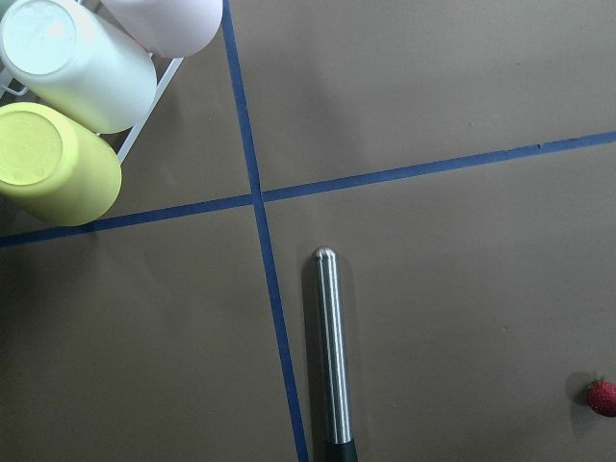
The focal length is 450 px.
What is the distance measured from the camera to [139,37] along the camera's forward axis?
1.020ft

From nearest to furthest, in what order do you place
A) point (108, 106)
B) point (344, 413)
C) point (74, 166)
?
point (74, 166)
point (108, 106)
point (344, 413)

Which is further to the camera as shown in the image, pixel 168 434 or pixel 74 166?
pixel 168 434

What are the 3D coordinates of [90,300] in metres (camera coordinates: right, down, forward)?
(-0.201, 0.062, 0.413)

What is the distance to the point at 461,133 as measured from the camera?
0.41 metres

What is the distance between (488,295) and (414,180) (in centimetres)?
12.7

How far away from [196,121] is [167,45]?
96 millimetres

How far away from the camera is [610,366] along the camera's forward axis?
415 mm

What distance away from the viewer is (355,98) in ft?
1.35

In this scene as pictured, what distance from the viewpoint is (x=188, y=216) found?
0.41m

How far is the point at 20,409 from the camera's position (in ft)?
1.36

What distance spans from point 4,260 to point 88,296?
0.08 metres

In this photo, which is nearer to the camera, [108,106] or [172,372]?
[108,106]

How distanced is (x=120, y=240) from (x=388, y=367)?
27.3 centimetres

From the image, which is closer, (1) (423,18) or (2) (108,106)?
(2) (108,106)

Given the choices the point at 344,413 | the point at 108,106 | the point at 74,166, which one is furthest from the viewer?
the point at 344,413

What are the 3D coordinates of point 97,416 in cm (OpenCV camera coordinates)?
(-19.5, 16.9, 41.4)

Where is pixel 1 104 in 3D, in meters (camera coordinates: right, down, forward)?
(-0.282, -0.119, 0.409)

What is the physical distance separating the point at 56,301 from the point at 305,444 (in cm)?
26.6

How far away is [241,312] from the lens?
1.358ft

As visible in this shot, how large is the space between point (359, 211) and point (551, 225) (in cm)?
17.8

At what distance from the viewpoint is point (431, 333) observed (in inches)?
16.31

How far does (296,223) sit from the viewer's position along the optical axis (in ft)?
1.35
